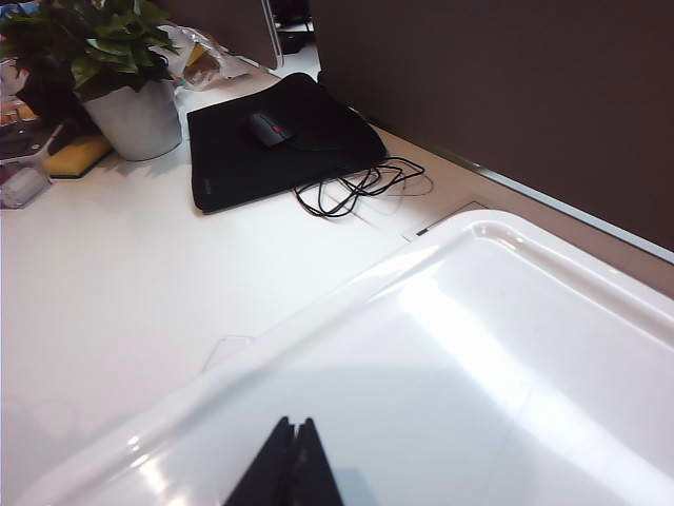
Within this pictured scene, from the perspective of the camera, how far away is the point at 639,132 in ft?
1.362

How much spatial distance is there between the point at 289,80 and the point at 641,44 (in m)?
0.679

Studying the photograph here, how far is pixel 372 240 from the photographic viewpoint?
0.572 meters

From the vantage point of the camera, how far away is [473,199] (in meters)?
0.600

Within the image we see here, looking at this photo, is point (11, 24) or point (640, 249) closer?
point (640, 249)

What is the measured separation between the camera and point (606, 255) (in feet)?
1.597

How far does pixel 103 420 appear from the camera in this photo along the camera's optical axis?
44.0cm

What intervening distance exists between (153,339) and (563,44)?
1.619 ft

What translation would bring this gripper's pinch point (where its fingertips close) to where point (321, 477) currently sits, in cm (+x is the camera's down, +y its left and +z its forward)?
(0.1, -0.5, -1.5)

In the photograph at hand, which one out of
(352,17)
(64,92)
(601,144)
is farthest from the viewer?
(64,92)

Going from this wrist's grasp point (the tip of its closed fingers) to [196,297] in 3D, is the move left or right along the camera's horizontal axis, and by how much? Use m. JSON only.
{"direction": "left", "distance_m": 0.159}

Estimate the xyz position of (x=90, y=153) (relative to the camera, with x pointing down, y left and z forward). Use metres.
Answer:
(-0.177, 0.458, 0.871)

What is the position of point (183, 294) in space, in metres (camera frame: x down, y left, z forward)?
(0.050, 0.185, 0.556)

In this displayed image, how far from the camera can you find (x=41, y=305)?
58.8 centimetres

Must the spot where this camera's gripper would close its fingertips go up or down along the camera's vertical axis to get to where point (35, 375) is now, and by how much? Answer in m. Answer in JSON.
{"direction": "down", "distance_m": 0.092}

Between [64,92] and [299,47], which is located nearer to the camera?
[64,92]

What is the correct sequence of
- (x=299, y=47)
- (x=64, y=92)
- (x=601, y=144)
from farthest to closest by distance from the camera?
(x=299, y=47) > (x=64, y=92) > (x=601, y=144)

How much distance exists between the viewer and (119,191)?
78.3 cm

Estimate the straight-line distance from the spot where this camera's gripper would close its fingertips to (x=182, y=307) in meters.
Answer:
0.477

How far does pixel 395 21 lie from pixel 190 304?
0.435m

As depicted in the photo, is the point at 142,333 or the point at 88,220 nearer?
the point at 142,333

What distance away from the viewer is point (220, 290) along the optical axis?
0.551 metres

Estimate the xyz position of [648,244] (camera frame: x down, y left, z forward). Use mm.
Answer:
(-7, -304, 479)

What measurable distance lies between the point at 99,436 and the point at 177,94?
0.856 metres

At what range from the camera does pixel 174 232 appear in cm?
66.1

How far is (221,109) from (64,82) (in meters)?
0.263

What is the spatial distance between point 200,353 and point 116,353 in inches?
3.77
